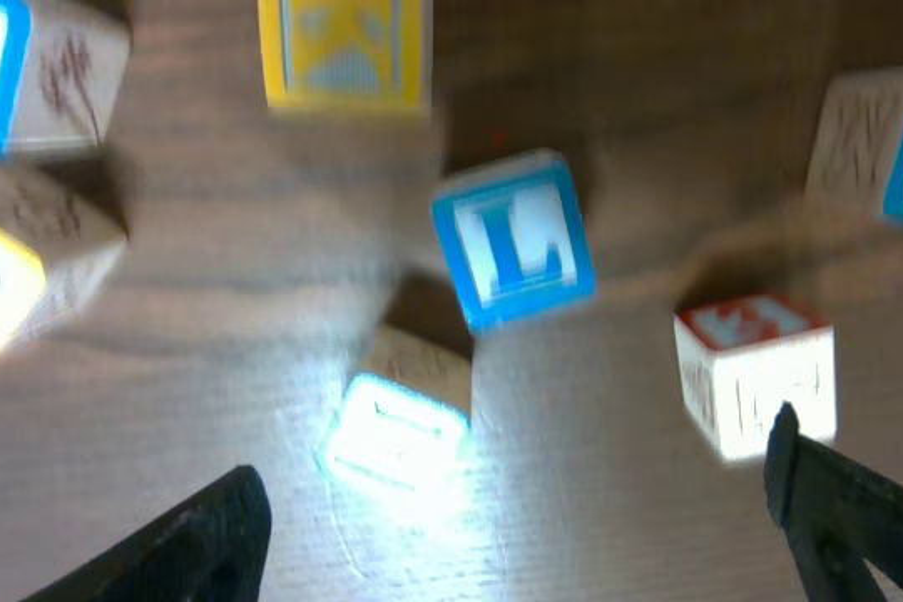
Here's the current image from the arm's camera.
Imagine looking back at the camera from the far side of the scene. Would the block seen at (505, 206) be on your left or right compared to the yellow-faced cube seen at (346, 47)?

left

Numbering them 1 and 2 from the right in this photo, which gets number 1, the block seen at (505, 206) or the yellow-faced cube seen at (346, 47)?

the block

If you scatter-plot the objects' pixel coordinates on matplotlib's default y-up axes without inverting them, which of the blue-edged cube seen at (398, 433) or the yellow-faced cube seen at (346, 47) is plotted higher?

the blue-edged cube

